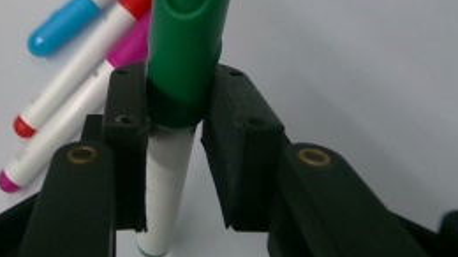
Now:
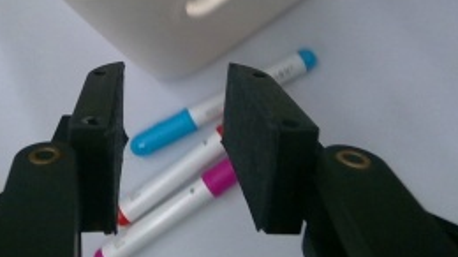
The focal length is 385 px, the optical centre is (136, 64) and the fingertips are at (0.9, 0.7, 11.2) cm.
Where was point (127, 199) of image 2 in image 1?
[28, 105]
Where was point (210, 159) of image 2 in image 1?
[115, 34]
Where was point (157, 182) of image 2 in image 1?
[59, 76]
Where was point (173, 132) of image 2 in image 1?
[73, 20]
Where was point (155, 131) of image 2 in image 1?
[54, 21]
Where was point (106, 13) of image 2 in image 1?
out of view
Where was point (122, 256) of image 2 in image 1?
[29, 170]
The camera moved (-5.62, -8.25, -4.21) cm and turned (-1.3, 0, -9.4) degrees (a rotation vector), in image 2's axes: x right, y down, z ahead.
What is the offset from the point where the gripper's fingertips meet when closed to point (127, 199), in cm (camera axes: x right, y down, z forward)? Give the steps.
In image 1: (28, 105)
Lens distortion: small
With the camera's turn undone = (28, 105) rotated by (1.3, 0, 9.4) degrees = (24, 78)
Shift in y = 78 - 199 = -121 px
Pixels from centre = 78 - 64 = 14 px
Depth = (focal length * move down - pixels from centre * move ahead) / shift = (385 * (-8.25) - 14 * (-4.21)) / (-121) = (-3176.25 - (-58.94)) / (-121) = -3117.31 / (-121) = 25.8 cm
Right of the camera = (x - centre x) * depth / focal length = (127 - 136) * 25.8 / 385 = -0.6 cm
Down from the camera = (y - centre y) * depth / focal length = (199 - 64) * 25.8 / 385 = 9.0 cm
From the fingertips = (right, down, depth) - fingertips = (-0.6, 9.0, 25.8) - (0.9, 0.7, 11.2) = (-1.5, 8.3, 14.6) cm
Is that point where the fingertips would close? no
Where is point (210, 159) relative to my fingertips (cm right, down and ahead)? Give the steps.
In image 1: (115, 34)
Lens distortion: small
With the camera's turn undone = (115, 34) rotated by (1.3, 0, 9.4) degrees = (121, 22)
Shift in y = 22 - 159 = -137 px
Pixels from centre = 22 - 64 = -42 px
Depth = (focal length * move down - pixels from centre * move ahead) / shift = (385 * (-8.25) - (-42) * (-4.21)) / (-137) = (-3176.25 - 176.82) / (-137) = -3353.07 / (-137) = 24.5 cm
Right of the camera = (x - centre x) * depth / focal length = (210 - 136) * 24.5 / 385 = 4.7 cm
Down from the camera = (y - centre y) * depth / focal length = (159 - 64) * 24.5 / 385 = 6.0 cm
From the fingertips = (right, down, depth) - fingertips = (4.7, 6.0, 24.5) - (0.9, 0.7, 11.2) = (3.8, 5.3, 13.3) cm
Is that point where the fingertips would close? no
